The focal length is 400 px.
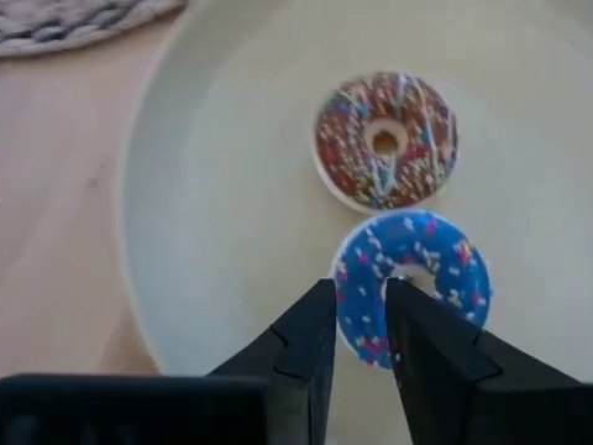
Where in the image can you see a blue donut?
(413, 283)

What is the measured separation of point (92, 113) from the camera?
0.180 m

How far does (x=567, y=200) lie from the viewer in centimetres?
16.3

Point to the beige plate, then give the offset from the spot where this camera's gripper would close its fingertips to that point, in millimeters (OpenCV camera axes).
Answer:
[222, 249], offset (-43, -9, 50)

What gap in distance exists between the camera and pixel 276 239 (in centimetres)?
16.1

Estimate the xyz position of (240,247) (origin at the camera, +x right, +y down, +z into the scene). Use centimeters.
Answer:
(-2.2, 1.0, 16.0)

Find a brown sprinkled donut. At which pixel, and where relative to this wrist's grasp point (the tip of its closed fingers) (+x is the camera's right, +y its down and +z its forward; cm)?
[384, 139], offset (1.4, -4.6, 1.6)

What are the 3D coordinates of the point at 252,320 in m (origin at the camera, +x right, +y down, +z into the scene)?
(-0.017, 0.037, 0.153)

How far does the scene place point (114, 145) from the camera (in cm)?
17.8

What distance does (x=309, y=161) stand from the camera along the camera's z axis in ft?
0.550

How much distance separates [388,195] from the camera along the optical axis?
0.121m

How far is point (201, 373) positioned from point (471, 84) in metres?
0.168

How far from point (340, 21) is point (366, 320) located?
0.447 feet

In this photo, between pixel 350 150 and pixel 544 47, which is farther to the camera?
pixel 544 47

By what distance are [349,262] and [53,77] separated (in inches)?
6.30

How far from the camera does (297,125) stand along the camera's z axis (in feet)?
0.571

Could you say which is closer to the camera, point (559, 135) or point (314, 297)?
point (314, 297)

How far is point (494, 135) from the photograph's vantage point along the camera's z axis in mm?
175

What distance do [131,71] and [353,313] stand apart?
149mm

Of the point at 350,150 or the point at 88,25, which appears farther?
the point at 88,25
